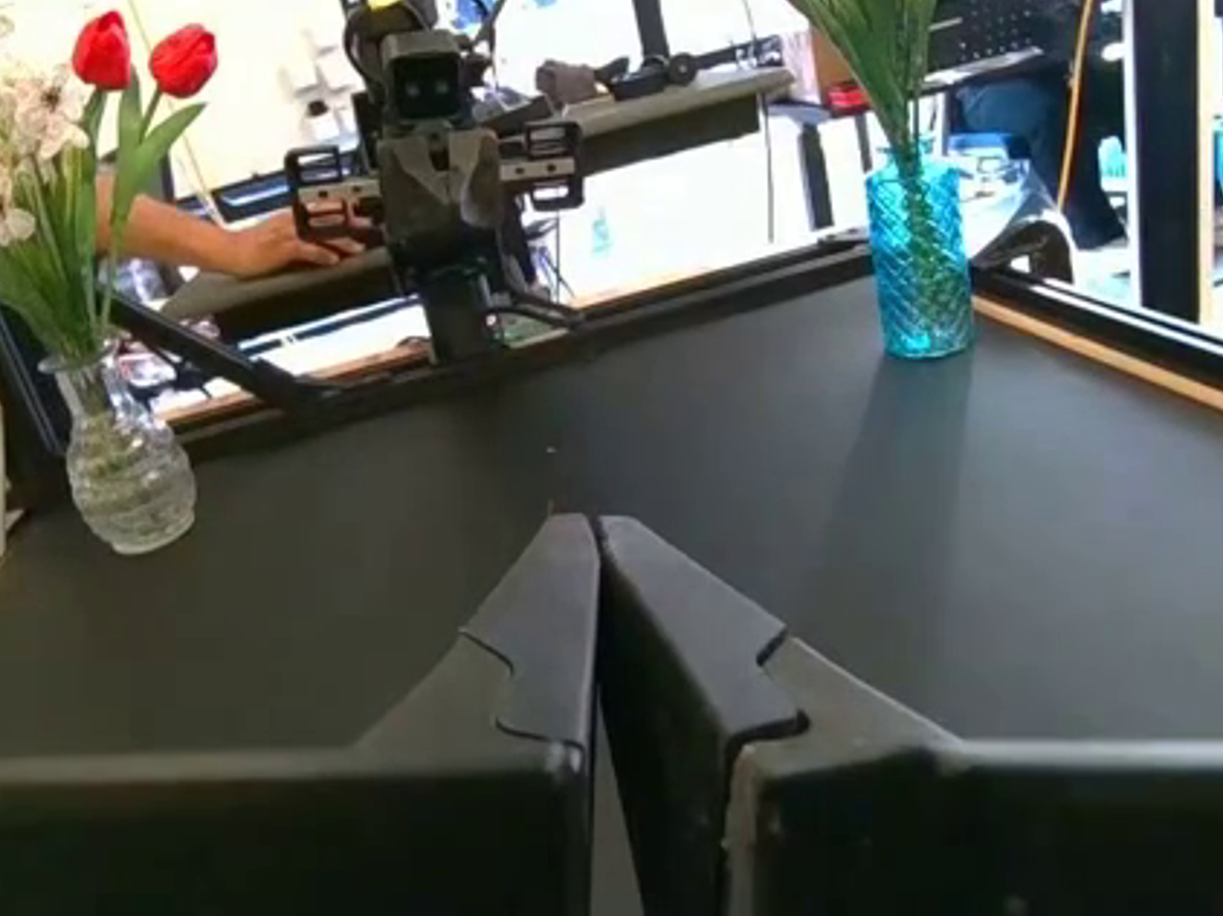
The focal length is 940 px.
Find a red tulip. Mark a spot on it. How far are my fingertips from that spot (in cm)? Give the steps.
Where the fingertips would meet: pixel (612, 555), depth ~ 10.9 cm
Red tulip: pixel (99, 59), depth ~ 56.2 cm
Forward = object depth - fingertip depth = 56.2 - 10.9 = 45.3 cm
Right of the fingertips ~ -26.4 cm
Down from the fingertips ~ -22.1 cm
Distance = sqrt(forward**2 + right**2 + down**2) = sqrt(45.3**2 + (-26.4)**2 + (-22.1)**2) = 56.9 cm
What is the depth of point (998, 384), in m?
0.531
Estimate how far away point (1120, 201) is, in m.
2.608
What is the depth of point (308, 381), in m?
0.754
